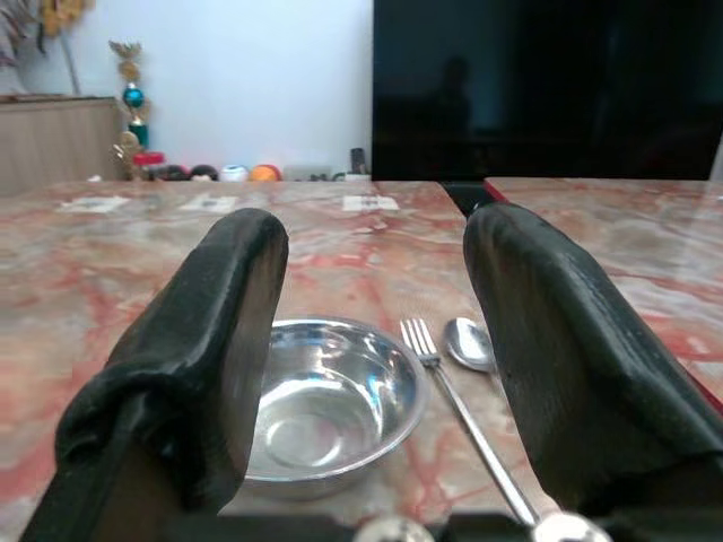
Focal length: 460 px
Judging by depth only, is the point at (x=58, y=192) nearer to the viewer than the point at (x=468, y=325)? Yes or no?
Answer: no
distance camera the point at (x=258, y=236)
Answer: roughly 8.2 cm
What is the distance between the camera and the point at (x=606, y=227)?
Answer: roughly 69.2 cm
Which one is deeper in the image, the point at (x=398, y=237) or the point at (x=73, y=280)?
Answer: the point at (x=398, y=237)
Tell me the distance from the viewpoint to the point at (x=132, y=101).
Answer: roughly 146.9 cm
